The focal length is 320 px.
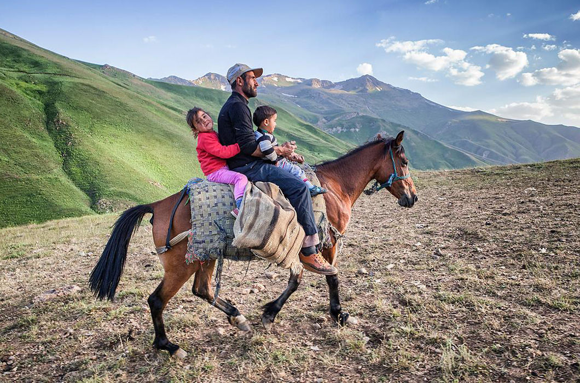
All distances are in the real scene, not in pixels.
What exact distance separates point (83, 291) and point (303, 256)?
16.4 feet

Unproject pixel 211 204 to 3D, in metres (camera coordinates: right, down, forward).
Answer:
(-1.05, 0.17, 4.23)

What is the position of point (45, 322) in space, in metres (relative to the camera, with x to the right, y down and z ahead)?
(-4.08, 2.19, 5.28)

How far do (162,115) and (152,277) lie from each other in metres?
52.5

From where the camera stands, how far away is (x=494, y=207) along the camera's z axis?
1048cm

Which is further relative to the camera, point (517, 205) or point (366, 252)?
point (517, 205)

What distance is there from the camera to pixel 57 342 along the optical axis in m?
4.79

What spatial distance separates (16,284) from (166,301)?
5.18 metres

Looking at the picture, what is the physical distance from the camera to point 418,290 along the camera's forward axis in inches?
216

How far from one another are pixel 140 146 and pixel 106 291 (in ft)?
124

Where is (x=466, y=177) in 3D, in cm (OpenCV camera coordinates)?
(956, -79, 1714)

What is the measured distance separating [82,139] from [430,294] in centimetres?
3870

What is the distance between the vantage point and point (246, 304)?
5.74 meters

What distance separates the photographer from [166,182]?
33250 millimetres

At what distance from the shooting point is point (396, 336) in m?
4.30

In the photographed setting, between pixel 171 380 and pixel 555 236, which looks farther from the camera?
pixel 555 236

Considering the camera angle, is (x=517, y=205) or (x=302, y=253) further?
(x=517, y=205)

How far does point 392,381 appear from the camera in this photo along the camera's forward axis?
3543 mm

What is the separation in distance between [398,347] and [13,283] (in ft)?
26.8

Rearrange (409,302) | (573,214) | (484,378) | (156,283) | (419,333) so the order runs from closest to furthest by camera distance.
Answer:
(484,378), (419,333), (409,302), (156,283), (573,214)

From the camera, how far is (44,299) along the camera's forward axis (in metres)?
6.14

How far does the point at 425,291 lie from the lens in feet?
17.9

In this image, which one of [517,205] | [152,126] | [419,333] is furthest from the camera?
[152,126]
